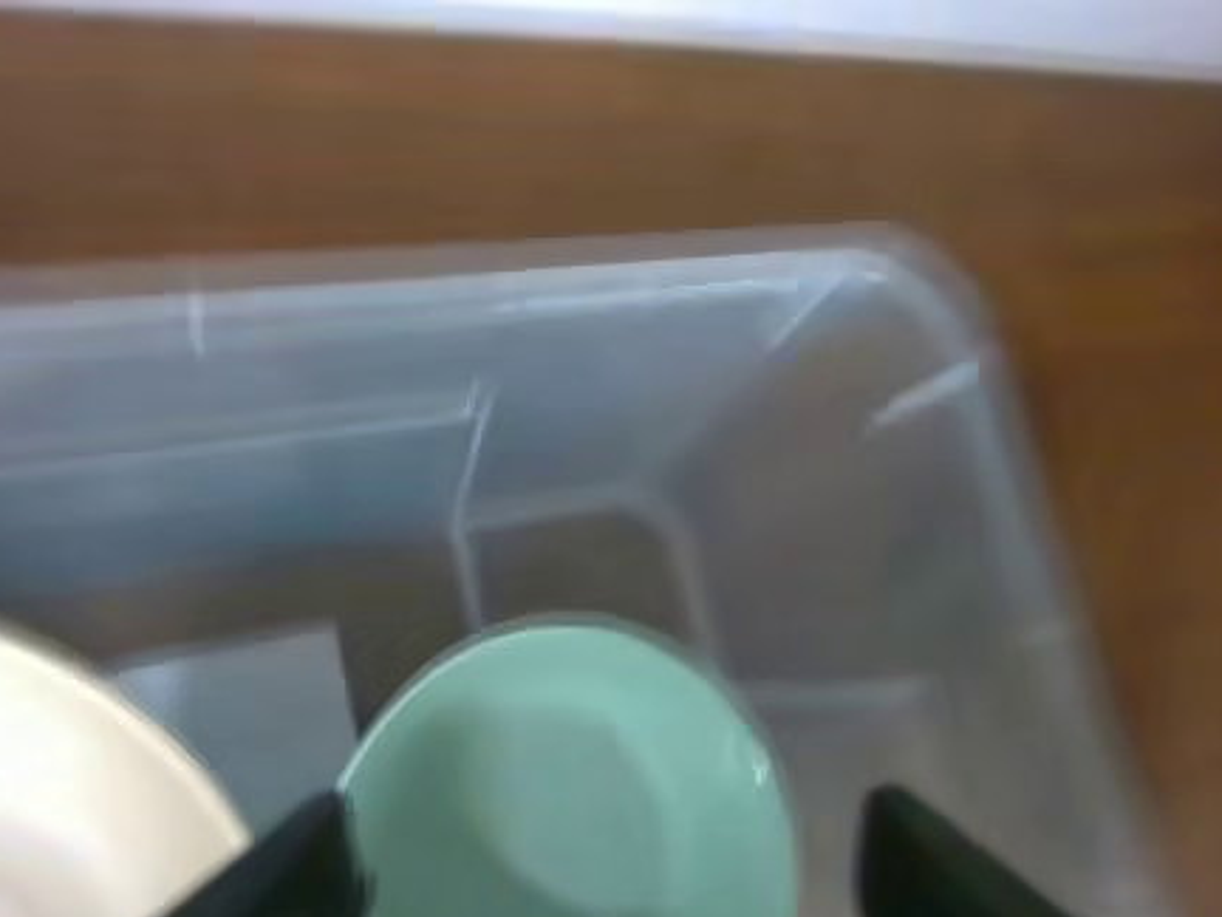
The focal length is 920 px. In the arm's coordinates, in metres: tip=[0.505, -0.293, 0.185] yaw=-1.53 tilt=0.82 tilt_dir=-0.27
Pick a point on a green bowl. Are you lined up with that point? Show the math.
Green bowl: at (564, 788)
Where the gripper would land if lowered straight down: (424, 817)
Offset right in the image ≈ 0.037 m
Offset up in the image ≈ 0.007 m
Image right, in the arm's axes = (cos(yaw), sin(yaw)) = (cos(-1.53), sin(-1.53)) = (0.041, -0.999)
Image up, in the arm's axes = (-sin(yaw), cos(yaw)) = (0.999, 0.041)
Move = offset right × image right + offset up × image up = 0.037 × (0.041, -0.999) + 0.007 × (0.999, 0.041) = (0.009, -0.037) m
New position = tip + move = (0.505, -0.293) + (0.009, -0.037) = (0.514, -0.330) m
Length of the move = √(0.009² + (-0.037)²) = 0.038 m
Lined up (within 0.02 m)? 0.038 ≥ 0.02, so no
